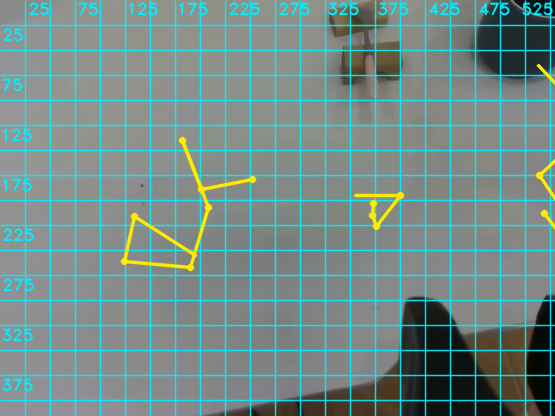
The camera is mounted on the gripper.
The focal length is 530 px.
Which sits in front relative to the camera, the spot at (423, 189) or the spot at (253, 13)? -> spot at (423, 189)
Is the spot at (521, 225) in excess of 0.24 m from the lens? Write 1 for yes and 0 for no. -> 1
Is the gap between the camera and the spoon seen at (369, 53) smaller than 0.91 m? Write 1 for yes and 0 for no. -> 1
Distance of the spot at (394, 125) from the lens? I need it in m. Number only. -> 0.557
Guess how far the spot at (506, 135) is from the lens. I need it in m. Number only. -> 0.541
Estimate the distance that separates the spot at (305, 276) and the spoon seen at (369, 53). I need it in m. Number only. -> 0.247
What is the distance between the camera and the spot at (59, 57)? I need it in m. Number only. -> 0.632
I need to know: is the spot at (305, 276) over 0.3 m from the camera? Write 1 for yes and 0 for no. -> 1
